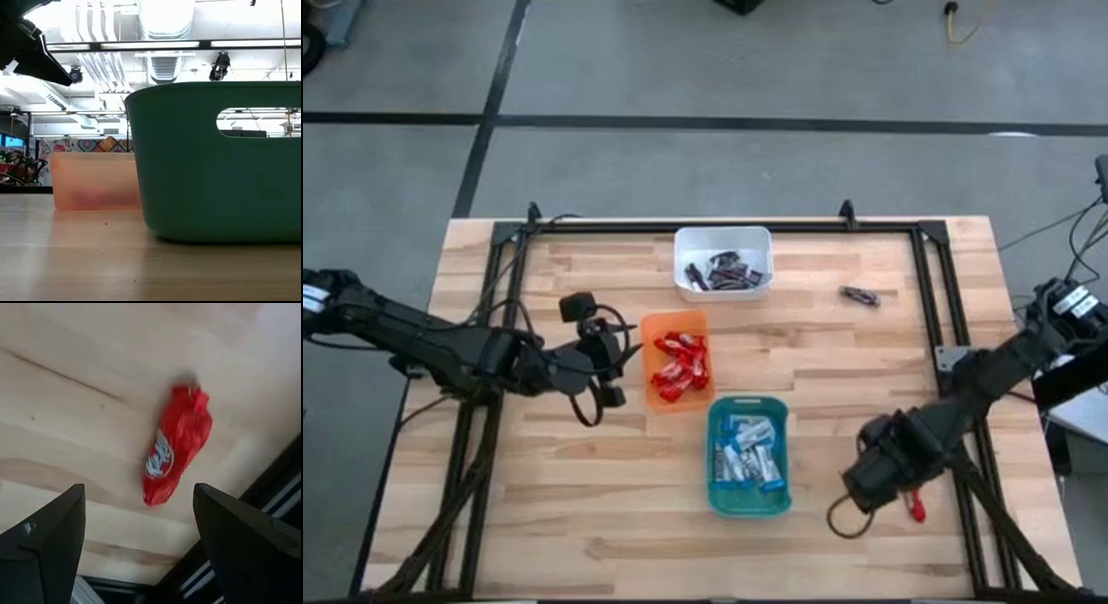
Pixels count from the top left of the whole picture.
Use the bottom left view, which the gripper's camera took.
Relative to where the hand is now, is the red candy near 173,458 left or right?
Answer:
Right, as far as I can tell.
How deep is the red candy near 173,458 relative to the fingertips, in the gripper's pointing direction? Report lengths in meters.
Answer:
0.056 m in the pointing direction.
